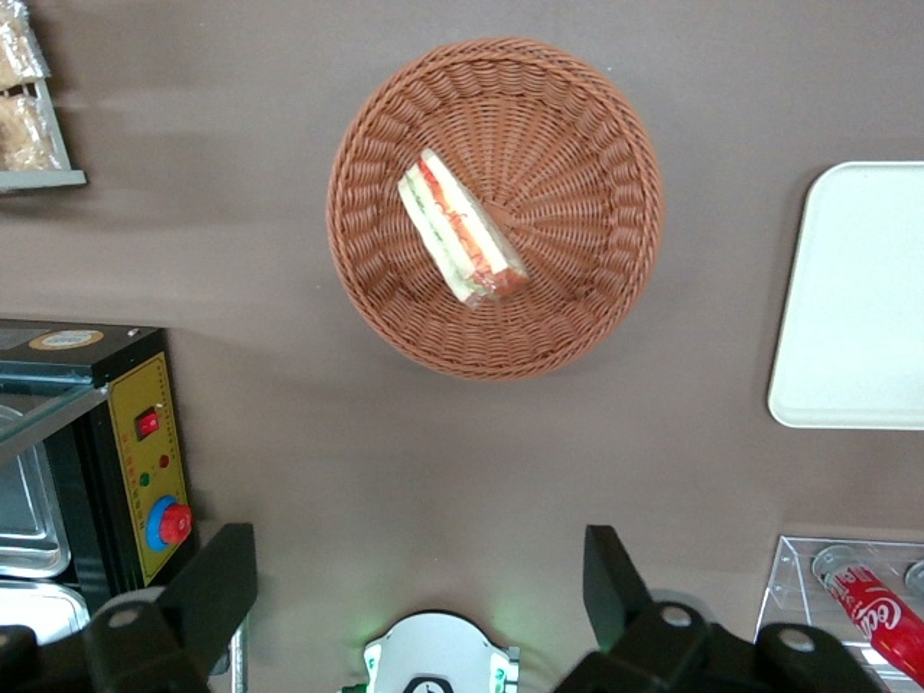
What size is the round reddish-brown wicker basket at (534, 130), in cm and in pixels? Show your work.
True size ~ 28.9 cm
Opposite edges: (495, 39), (495, 378)
Size in pixels = 378 - 39 = 339 px
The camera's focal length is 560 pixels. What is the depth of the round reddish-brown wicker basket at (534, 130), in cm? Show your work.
Distance from the camera = focal length * true size / size in pixels = 560 * 28.9 / 339 = 47.7 cm
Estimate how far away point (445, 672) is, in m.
0.630
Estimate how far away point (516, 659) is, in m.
0.725
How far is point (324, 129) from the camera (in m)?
0.524
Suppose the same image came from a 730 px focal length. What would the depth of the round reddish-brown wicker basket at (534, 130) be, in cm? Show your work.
Distance from the camera = focal length * true size / size in pixels = 730 * 28.9 / 339 = 62.2 cm
